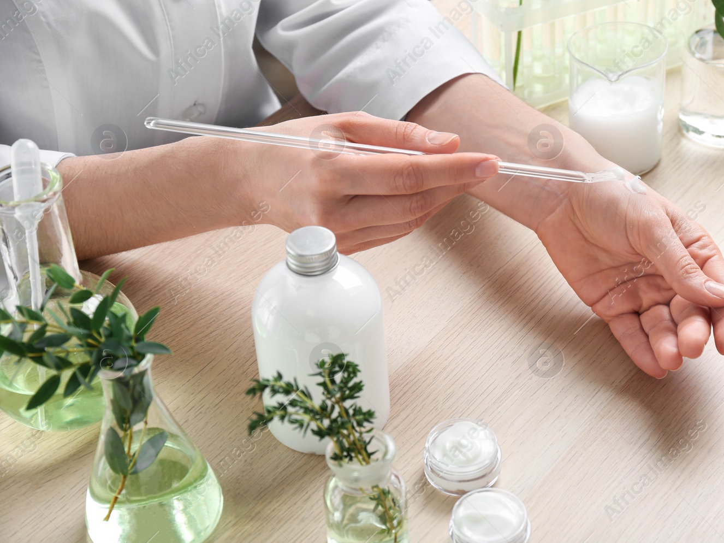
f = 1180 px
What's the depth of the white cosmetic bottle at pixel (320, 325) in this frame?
565 millimetres
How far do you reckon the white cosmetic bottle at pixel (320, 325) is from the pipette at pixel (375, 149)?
139 millimetres
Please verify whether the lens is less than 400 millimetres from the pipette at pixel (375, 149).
no
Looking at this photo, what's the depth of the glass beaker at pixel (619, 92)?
783 millimetres
